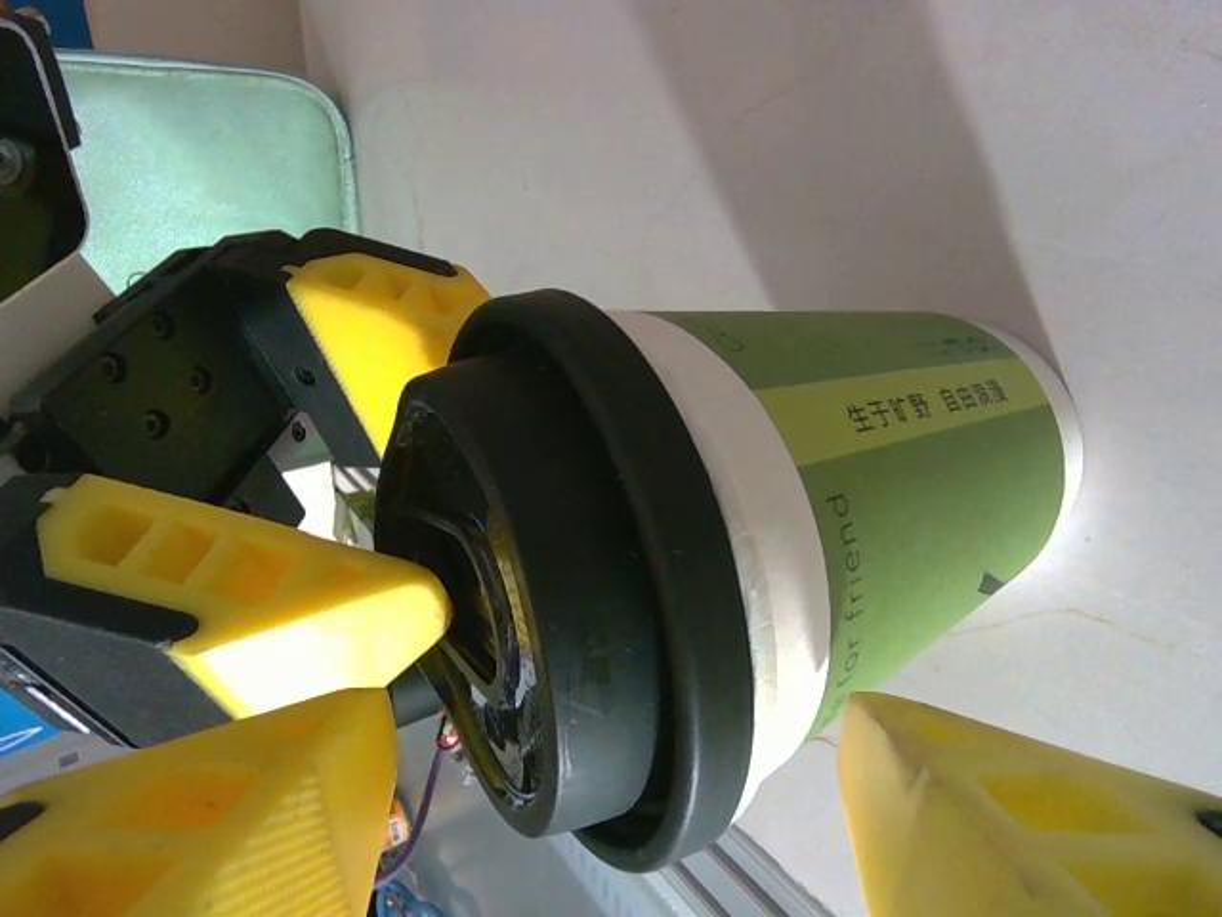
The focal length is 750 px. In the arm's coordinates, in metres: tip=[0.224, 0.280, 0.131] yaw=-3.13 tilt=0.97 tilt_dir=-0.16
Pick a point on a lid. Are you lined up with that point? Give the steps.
Lid: pixel (575, 575)
Going straight down, the gripper lands at: (618, 726)
Offset right in the image ≈ -0.001 m
Offset up in the image ≈ 0.022 m
Image right, in the arm's axes = (cos(yaw), sin(yaw)) = (cos(-3.13), sin(-3.13)) = (-1.000, -0.012)
Image up, in the arm's axes = (-sin(yaw), cos(yaw)) = (0.012, -1.000)
Move = offset right * image right + offset up * image up = -0.001 * (-1.000, -0.012) + 0.022 * (0.012, -1.000) = (0.001, -0.022) m
New position = tip + move = (0.224, 0.280) + (0.001, -0.022) = (0.225, 0.258) m
Length of the move = sqrt(0.001^2 + (-0.022)^2) = 0.022 m
Lined up (within 0.02 m)? 0.022 >= 0.02, so no
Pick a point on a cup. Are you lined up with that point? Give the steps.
Cup: pixel (900, 478)
Going straight down, the gripper lands at: (618, 726)
Offset right in the image ≈ 0.004 m
Offset up in the image ≈ 0.025 m
Image right, in the arm's axes = (cos(yaw), sin(yaw)) = (cos(-3.13), sin(-3.13)) = (-1.000, -0.012)
Image up, in the arm's axes = (-sin(yaw), cos(yaw)) = (0.012, -1.000)
Move = offset right * image right + offset up * image up = 0.004 * (-1.000, -0.012) + 0.025 * (0.012, -1.000) = (-0.004, -0.025) m
New position = tip + move = (0.224, 0.280) + (-0.004, -0.025) = (0.220, 0.255) m
Length of the move = sqrt((-0.004)^2 + (-0.025)^2) = 0.025 m
Lined up (within 0.02 m)? 0.025 >= 0.02, so no
